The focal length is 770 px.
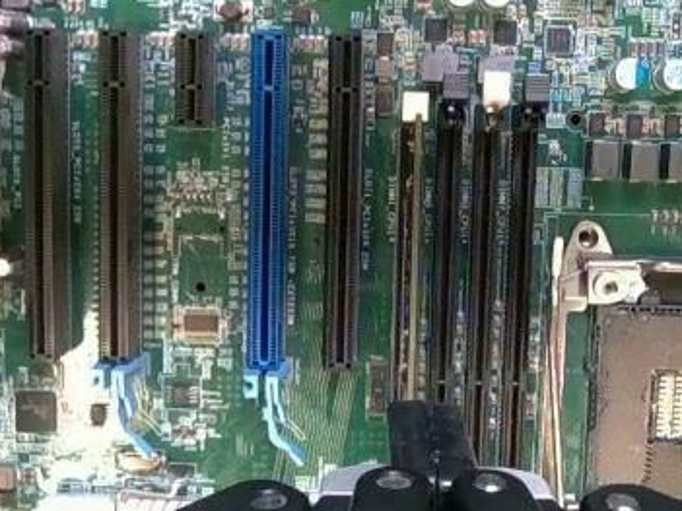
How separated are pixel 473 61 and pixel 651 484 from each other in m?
0.128

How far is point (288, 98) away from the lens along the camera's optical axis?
205 mm

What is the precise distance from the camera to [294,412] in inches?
8.61

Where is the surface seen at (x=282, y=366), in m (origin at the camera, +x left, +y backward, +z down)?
(0.016, -0.212, 0.030)

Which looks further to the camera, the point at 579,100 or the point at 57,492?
the point at 57,492

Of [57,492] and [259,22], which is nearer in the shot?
[259,22]

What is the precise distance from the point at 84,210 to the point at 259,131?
0.054 metres

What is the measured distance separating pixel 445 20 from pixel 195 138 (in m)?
0.075

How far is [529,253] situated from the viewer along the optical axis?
8.11 inches

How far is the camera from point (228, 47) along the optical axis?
0.671ft

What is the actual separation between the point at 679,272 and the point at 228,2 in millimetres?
143

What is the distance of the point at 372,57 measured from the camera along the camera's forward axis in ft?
0.669

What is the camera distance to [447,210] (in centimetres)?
20.7

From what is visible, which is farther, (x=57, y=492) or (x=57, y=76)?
(x=57, y=492)

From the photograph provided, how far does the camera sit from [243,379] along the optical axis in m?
0.217

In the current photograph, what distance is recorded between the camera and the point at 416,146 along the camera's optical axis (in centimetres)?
17.9

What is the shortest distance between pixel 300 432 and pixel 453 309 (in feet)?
0.182

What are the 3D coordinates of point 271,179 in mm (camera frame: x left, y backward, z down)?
(19, -205, -21)

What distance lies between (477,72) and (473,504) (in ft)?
0.405

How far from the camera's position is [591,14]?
7.88 inches

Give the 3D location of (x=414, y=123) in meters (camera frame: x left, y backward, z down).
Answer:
(-0.019, -0.197, -0.034)
